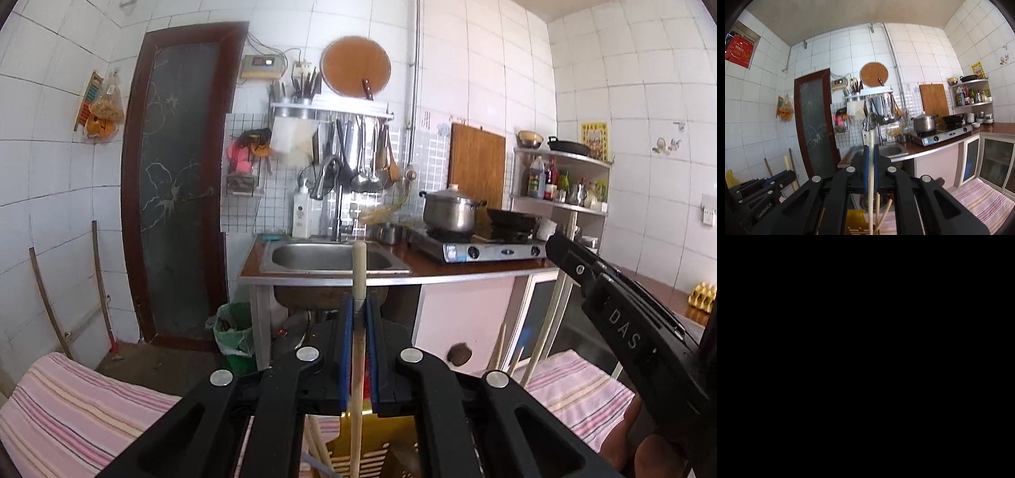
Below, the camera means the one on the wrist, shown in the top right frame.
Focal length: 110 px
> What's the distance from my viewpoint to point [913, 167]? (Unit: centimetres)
82.9 centimetres
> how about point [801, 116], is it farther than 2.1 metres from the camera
no
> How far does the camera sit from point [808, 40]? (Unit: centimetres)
143.7 centimetres
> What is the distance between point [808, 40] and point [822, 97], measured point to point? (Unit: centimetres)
125.3 centimetres
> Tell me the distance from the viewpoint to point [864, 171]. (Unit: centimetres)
7.4 centimetres
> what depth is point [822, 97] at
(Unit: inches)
56.5 inches
